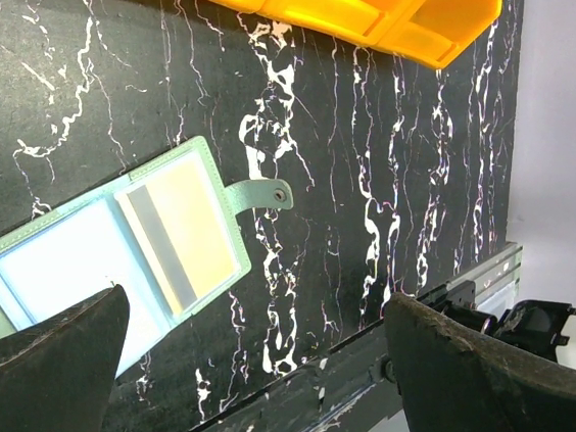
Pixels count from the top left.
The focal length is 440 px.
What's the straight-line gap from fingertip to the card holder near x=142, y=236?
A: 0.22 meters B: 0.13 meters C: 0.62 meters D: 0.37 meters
B
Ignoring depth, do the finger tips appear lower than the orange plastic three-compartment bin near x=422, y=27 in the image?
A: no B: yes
B
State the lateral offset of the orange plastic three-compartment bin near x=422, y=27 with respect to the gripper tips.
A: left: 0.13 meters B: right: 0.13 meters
B
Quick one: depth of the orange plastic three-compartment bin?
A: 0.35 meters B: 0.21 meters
A
